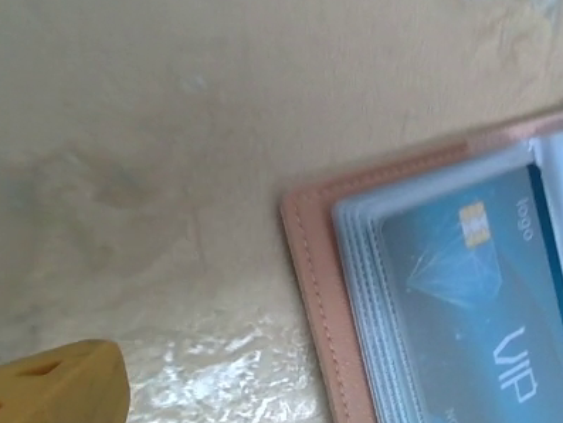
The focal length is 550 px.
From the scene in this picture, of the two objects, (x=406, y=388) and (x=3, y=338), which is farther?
(x=406, y=388)

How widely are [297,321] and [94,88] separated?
0.245ft

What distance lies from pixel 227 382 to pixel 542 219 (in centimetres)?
9.7

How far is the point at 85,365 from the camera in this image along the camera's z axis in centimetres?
8.8

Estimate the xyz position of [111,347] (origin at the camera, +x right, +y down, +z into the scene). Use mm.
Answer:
(-28, 22, 97)

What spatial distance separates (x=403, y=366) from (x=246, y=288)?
4.7cm

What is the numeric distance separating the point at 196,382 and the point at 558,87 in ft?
0.457

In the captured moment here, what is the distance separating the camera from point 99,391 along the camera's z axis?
93mm

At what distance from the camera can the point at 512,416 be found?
156 mm

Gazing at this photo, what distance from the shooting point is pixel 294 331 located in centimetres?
14.6

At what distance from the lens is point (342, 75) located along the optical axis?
144mm

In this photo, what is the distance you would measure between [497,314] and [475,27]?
83 millimetres

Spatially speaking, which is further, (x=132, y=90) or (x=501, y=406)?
(x=501, y=406)

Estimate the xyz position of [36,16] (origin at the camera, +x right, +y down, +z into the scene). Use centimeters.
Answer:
(-5.2, -4.2, 12.0)

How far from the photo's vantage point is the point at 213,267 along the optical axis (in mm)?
138

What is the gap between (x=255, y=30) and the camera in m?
0.135

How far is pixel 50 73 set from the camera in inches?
4.81

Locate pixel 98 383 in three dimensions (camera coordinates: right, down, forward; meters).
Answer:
(-0.028, 0.027, 0.093)

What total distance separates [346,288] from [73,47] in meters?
0.088

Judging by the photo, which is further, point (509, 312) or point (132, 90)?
point (509, 312)

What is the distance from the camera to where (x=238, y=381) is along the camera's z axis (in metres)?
0.143
